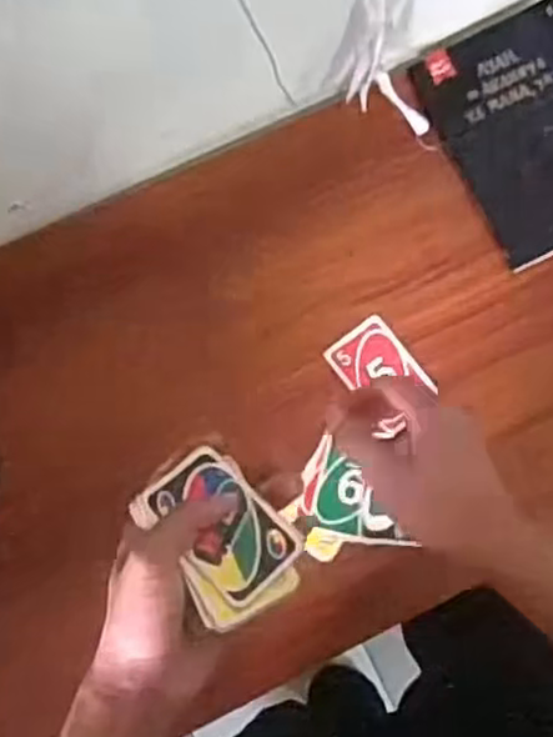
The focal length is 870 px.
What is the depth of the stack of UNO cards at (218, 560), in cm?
50.0
